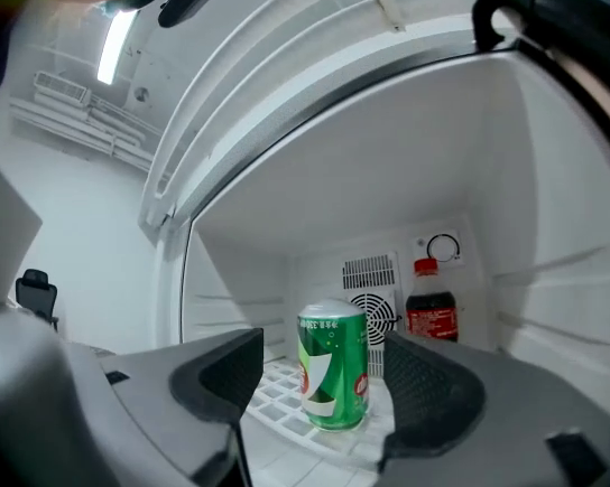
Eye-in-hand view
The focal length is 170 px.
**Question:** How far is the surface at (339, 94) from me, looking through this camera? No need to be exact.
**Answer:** 3 inches

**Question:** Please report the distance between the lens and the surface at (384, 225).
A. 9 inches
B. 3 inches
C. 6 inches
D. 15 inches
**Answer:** A. 9 inches

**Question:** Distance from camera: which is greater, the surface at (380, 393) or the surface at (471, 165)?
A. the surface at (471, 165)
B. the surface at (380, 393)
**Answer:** B. the surface at (380, 393)

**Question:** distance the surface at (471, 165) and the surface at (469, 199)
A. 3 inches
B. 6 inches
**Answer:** A. 3 inches

